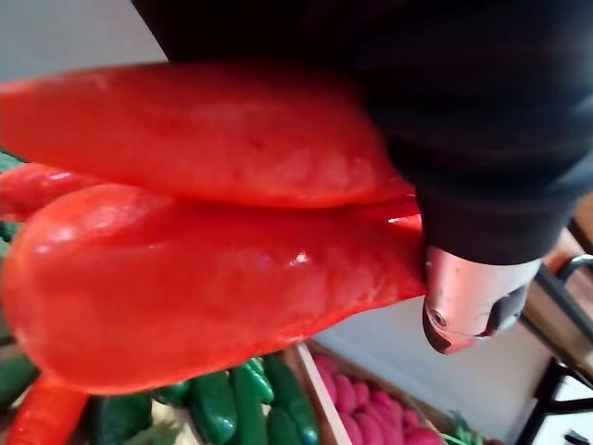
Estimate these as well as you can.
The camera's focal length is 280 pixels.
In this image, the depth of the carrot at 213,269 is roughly 6.8 centimeters.
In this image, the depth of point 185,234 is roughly 6.7 centimeters.
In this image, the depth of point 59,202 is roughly 6.8 centimeters.
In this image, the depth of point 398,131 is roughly 6.0 centimeters.
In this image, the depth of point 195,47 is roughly 7.2 centimeters.
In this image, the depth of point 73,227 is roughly 6.3 centimeters.
